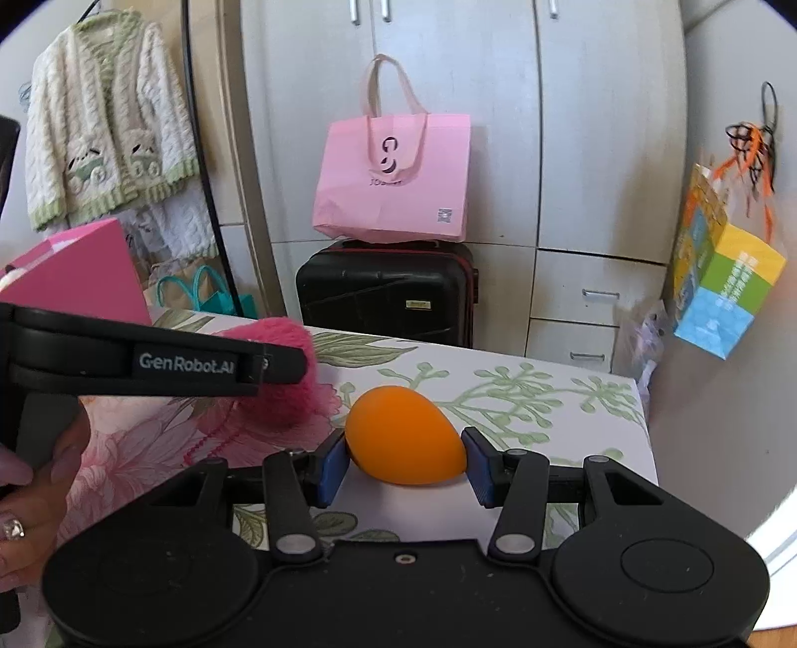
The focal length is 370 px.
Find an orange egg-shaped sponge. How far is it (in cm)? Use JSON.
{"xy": [403, 440], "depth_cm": 13.1}
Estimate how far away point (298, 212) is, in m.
0.886
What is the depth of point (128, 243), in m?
1.182
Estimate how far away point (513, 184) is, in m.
0.725
